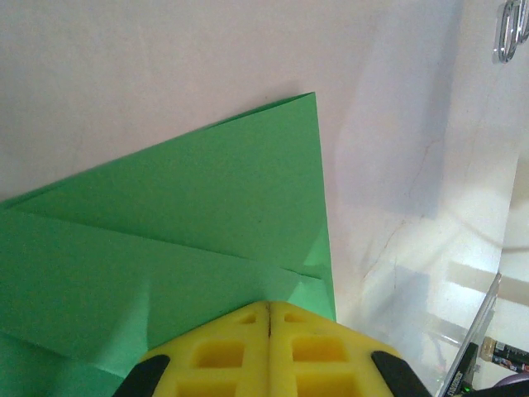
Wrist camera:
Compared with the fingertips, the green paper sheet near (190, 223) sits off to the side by 17 mm left.
